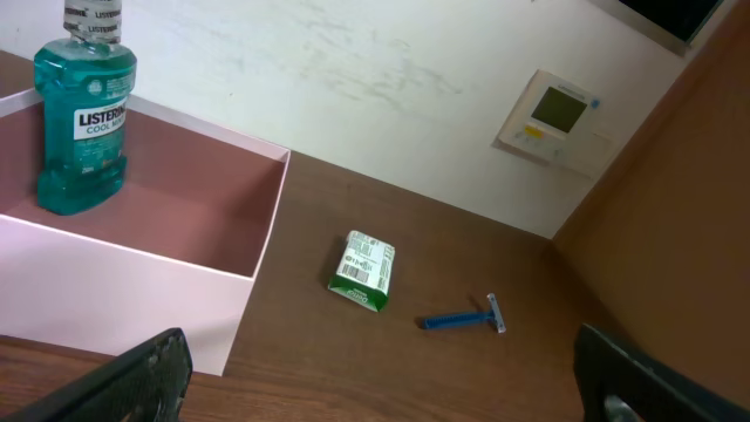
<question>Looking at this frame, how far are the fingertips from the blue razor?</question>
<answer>0.349 m</answer>
